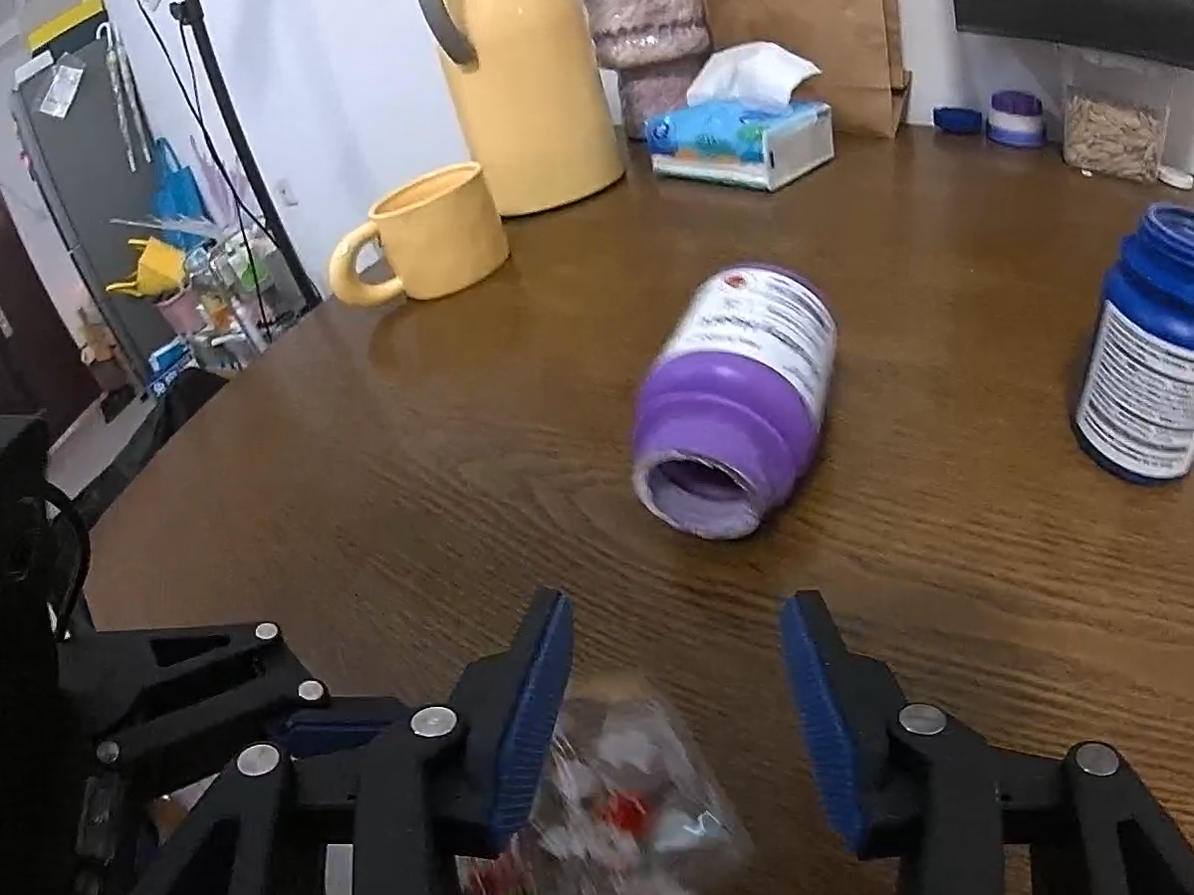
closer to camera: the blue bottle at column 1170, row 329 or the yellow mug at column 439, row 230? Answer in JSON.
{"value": "blue bottle"}
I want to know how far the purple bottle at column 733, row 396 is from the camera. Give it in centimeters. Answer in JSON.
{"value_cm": 18.8}
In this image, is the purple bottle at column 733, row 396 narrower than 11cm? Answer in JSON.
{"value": true}
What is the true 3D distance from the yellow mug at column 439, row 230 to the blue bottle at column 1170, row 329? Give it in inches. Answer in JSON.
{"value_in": 16.8}
